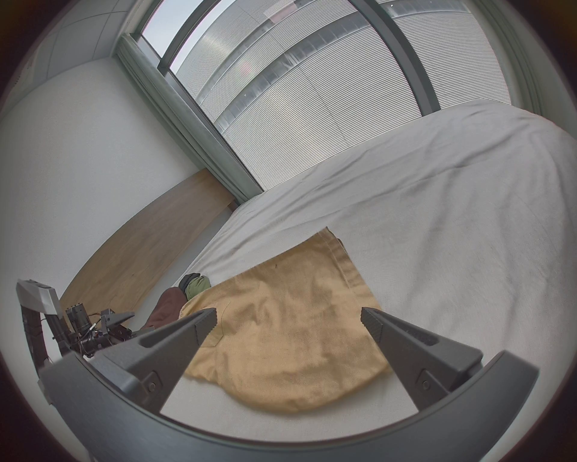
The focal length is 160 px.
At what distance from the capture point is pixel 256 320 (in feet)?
0.832

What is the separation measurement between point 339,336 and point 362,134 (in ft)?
3.659

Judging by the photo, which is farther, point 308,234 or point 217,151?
point 217,151

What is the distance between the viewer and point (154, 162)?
0.931 m

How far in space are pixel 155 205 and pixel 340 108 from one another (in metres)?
1.360

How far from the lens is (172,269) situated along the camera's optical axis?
83.6cm

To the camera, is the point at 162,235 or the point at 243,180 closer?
the point at 162,235

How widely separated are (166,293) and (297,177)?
90.6 centimetres

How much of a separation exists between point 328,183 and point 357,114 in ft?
2.210

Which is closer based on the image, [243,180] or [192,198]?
[192,198]

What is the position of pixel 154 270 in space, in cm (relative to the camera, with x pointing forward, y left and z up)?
(73.6, 79.4, -23.3)

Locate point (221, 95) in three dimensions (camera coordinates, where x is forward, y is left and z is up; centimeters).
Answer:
(92.0, 52.5, 105.9)

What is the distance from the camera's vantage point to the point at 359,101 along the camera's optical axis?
0.737 metres

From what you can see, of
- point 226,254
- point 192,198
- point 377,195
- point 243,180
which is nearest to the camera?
point 377,195

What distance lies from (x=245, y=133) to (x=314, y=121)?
54.3cm

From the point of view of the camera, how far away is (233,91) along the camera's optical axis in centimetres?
88.1

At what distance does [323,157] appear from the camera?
1.032m

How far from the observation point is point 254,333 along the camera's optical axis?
22.9 centimetres

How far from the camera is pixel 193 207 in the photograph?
1.058 m

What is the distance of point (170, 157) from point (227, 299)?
1.364 meters

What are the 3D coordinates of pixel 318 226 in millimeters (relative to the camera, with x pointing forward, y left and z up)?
(375, -74, 12)

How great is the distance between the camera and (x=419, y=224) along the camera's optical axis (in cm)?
20.1

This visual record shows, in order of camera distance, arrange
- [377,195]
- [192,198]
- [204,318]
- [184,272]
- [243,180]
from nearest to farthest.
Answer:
1. [204,318]
2. [377,195]
3. [184,272]
4. [192,198]
5. [243,180]
